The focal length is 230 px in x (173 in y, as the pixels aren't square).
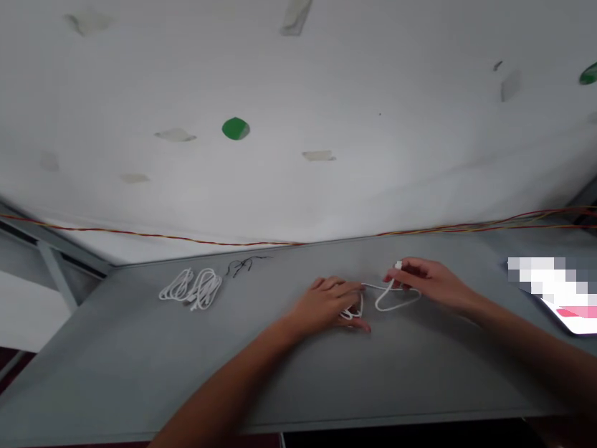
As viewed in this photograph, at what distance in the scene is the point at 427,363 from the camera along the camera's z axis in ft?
1.090

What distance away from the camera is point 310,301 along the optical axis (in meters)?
0.354

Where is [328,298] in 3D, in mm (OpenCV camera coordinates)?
(49, 156, 352)

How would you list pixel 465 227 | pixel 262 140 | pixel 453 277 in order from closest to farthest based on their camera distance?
pixel 453 277 < pixel 262 140 < pixel 465 227

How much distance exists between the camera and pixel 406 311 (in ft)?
1.259

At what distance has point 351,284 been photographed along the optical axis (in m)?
0.383

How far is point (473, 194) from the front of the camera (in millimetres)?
439

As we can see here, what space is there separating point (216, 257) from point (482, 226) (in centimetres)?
63.4

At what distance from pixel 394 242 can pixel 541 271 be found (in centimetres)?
33.0

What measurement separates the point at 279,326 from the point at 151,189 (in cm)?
38.6

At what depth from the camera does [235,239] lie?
53.6cm

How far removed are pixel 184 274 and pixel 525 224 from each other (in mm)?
792

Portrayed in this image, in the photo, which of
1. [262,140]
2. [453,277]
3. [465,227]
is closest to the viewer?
[453,277]

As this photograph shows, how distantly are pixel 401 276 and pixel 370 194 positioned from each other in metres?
0.212

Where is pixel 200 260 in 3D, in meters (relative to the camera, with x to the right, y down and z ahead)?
(-0.241, 0.124, 0.588)

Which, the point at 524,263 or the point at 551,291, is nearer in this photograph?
the point at 551,291

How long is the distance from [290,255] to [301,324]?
232 mm

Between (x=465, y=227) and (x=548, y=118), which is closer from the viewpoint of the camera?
(x=548, y=118)

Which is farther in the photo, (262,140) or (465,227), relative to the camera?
(465,227)

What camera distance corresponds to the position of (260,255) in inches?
22.04

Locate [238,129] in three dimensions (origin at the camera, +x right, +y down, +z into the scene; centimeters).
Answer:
(-8.4, -17.9, 34.8)

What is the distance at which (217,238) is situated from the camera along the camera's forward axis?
528mm

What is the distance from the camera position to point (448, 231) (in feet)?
1.647
